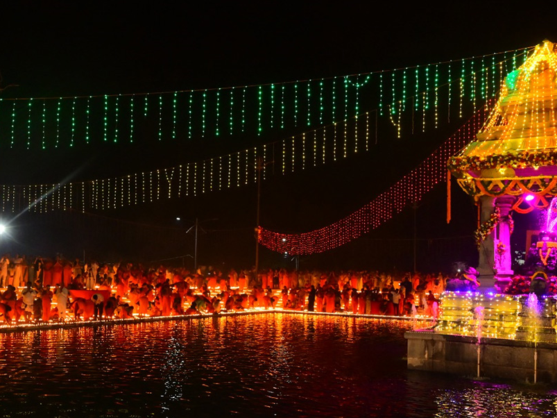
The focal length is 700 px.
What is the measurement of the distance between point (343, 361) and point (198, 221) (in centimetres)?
3929

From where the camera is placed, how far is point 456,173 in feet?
58.1

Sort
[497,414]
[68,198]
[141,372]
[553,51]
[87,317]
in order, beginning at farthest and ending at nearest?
[68,198] > [87,317] > [553,51] > [141,372] > [497,414]

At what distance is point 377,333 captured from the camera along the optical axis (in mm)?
22197

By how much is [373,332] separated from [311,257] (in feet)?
123

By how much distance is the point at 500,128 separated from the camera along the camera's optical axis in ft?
60.9

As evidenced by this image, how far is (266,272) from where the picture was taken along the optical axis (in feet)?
140

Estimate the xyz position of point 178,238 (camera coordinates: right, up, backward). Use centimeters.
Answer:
(-783, -231, -5423)

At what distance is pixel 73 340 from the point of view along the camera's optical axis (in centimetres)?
1725

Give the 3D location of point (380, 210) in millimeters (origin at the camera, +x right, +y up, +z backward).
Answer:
(6557, -91, -45276)

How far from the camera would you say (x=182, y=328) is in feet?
73.1

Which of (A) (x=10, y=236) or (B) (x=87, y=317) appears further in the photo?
(A) (x=10, y=236)

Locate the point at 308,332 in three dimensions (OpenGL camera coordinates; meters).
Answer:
(0.93, -3.88, -21.67)

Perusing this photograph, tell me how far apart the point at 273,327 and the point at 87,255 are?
2799 centimetres

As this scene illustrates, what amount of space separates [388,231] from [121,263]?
2885 centimetres

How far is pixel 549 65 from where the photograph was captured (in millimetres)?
18813

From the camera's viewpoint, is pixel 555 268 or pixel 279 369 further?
pixel 555 268

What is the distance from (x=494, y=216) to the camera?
18.0m

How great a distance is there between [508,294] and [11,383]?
38.0 ft

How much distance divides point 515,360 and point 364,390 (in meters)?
3.53

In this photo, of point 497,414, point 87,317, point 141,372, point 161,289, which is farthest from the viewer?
point 161,289

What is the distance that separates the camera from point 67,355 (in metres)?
14.2

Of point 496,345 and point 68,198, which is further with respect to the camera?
point 68,198
